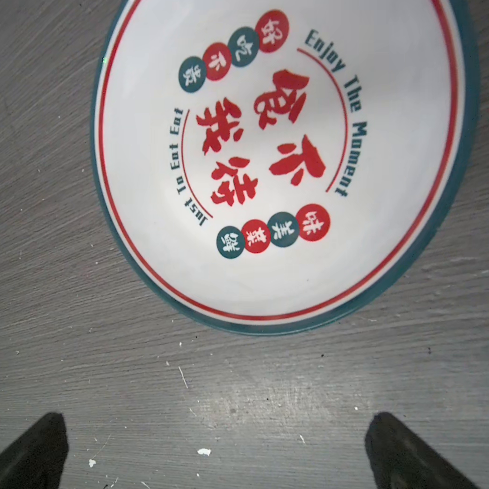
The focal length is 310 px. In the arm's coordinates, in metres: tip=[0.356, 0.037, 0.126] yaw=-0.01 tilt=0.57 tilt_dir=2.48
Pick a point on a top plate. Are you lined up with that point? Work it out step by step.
Top plate: pixel (287, 102)
Where the gripper would land: (293, 334)
Error right in the picture ≈ -0.011 m
Error up in the picture ≈ 0.113 m
Picture right, in the arm's axes = (cos(yaw), sin(yaw)) = (cos(-0.01), sin(-0.01)) = (1.000, -0.010)
Picture up, in the arm's axes = (-sin(yaw), cos(yaw)) = (0.010, 1.000)
Move = error right × picture right + error up × picture up = -0.011 × (1.000, -0.010) + 0.113 × (0.010, 1.000) = (-0.010, 0.113) m
New position = tip + move = (0.356, 0.037) + (-0.010, 0.113) = (0.346, 0.150) m
Length of the move = √((-0.010)² + 0.113²) = 0.113 m
Lined up (within 0.02 m)? 0.113 ≥ 0.02, so no
